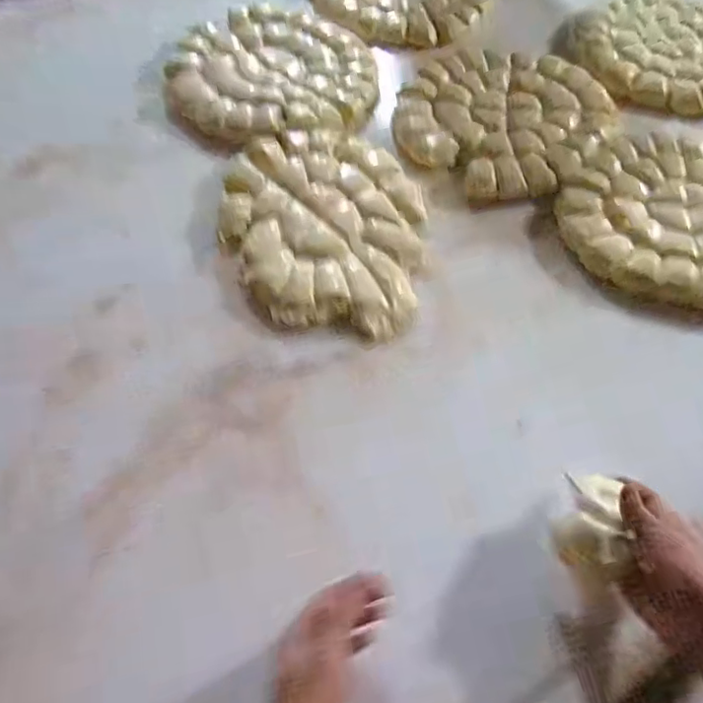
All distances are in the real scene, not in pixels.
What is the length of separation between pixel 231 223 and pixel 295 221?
2.89 inches

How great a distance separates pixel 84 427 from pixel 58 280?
7.42 inches

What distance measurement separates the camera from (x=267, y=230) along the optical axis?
26.01 inches

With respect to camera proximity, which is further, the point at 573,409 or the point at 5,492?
the point at 573,409

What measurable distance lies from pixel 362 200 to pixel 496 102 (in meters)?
0.24

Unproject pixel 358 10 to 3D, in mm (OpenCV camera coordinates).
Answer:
(11, -521, 880)

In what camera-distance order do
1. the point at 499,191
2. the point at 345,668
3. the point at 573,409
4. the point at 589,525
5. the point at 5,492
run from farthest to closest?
the point at 499,191 → the point at 573,409 → the point at 5,492 → the point at 589,525 → the point at 345,668

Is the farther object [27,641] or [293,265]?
[293,265]

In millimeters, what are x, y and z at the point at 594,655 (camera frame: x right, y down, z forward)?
(187, 233, 454)

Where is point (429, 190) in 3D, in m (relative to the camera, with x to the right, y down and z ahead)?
(0.094, -0.195, 0.702)

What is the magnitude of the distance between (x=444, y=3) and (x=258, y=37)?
29.0cm

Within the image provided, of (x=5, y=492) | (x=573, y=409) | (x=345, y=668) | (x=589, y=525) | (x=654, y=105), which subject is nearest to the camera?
(x=345, y=668)

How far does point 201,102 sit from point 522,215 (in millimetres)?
430

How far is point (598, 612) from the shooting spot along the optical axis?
0.45 m

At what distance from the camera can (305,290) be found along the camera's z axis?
0.62 meters

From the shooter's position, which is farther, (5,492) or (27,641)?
(5,492)

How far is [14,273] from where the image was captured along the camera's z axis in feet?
2.21

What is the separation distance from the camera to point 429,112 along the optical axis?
755 millimetres

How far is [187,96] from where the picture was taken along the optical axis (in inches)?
30.06

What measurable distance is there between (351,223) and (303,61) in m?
0.31

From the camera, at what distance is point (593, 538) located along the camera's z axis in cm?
44.8

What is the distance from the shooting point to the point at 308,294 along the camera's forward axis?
61.4 cm

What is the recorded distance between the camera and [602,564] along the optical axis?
444 mm
